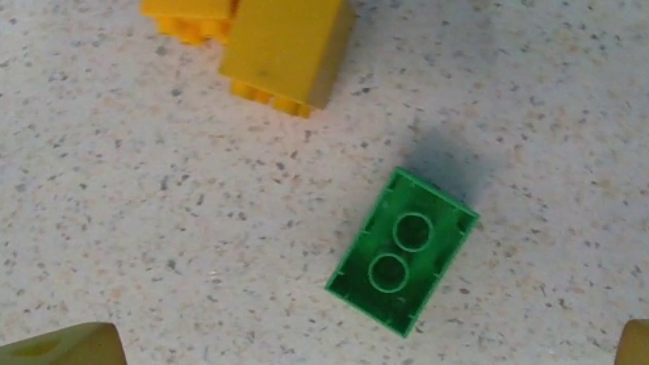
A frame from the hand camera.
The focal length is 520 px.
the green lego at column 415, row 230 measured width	3 cm
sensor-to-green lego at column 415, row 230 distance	18 cm
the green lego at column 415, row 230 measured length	5 cm
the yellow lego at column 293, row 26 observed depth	16 cm
